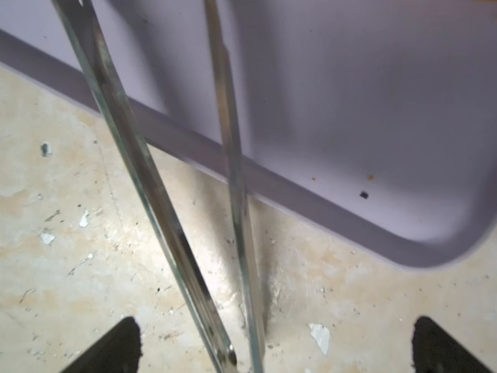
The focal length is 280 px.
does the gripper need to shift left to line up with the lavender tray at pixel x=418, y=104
no

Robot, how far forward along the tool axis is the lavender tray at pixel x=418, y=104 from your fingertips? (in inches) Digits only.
2.9

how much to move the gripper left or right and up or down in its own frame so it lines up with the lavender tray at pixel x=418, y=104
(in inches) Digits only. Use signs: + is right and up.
[2.6, 2.2]

